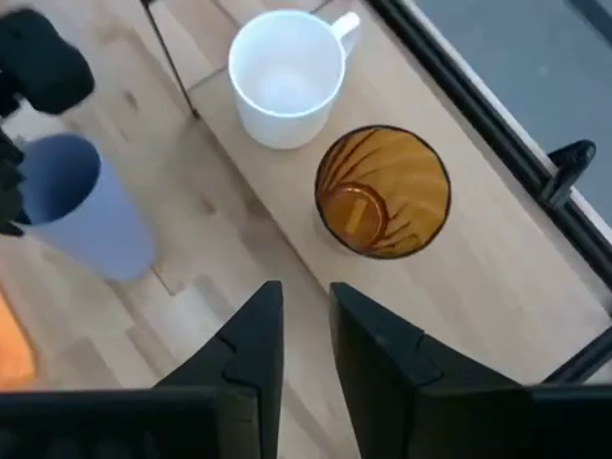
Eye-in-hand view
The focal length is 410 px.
Q1. Not the pixel distance, the real one: how far is the amber-brown cup near x=383, y=191 from the shelf near x=469, y=293, in cm? Round it.
A1. 12 cm.

Q2. Not the pixel distance, the real one: how far is the white mug near x=281, y=77 from the pale lavender-blue tumbler near x=79, y=209, in cm? Round it.
A2. 21 cm.

Q3. Not the pixel distance, the real one: how far is the spot at x=236, y=26 from the spot at x=12, y=333, in cm? Round it.
A3. 39 cm.

Q4. Not the pixel distance, the real one: how far is the spot at x=590, y=376 from the spot at x=403, y=153, in cm? Round it.
A4. 31 cm.

